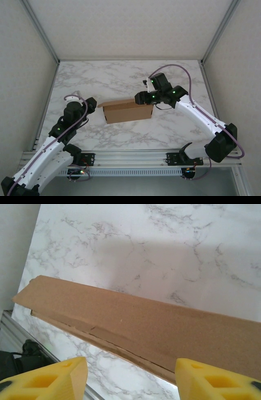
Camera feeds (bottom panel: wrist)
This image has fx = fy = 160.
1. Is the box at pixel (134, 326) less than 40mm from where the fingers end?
no
